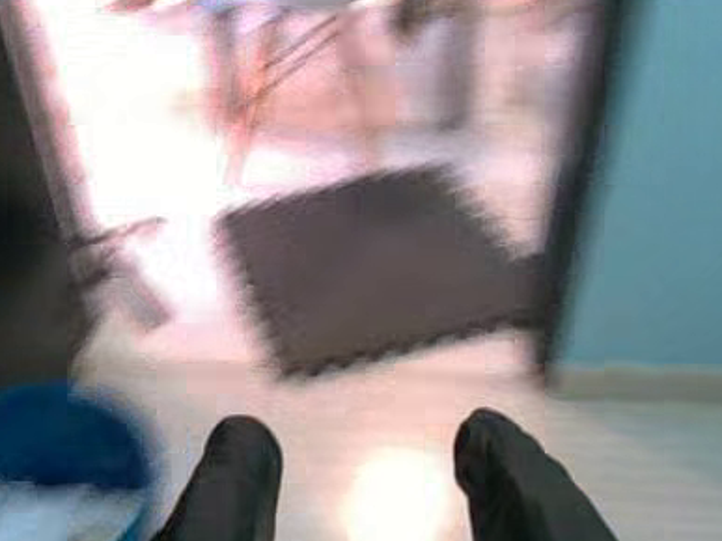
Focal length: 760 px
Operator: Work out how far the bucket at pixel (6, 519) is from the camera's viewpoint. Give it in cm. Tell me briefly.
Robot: Looks like 76.7 cm.
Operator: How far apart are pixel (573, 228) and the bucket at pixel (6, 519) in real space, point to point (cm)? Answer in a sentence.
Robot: They're about 76.8 cm apart.
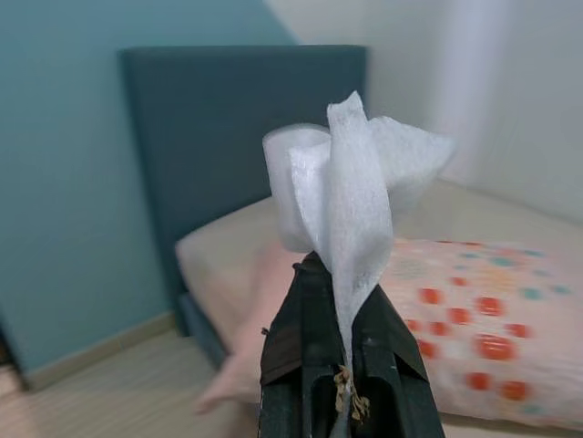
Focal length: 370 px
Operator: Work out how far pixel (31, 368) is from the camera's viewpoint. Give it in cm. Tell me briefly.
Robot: Looks like 102.4 cm.
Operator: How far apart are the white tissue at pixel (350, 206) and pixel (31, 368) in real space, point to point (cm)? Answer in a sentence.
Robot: They're about 127.6 cm apart.
